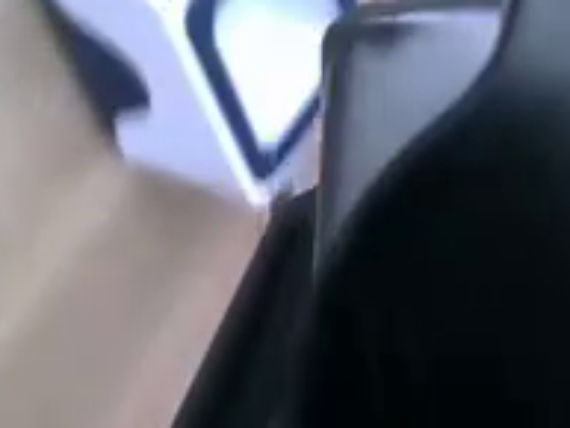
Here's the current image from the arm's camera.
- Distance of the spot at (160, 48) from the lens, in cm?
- 30.6 cm.
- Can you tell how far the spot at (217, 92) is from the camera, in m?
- 0.327 m.
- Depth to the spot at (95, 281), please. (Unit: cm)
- 43.2 cm.
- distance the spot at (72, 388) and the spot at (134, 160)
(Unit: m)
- 0.114 m.
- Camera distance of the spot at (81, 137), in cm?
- 37.9 cm.
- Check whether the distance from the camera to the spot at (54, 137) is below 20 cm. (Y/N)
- N.
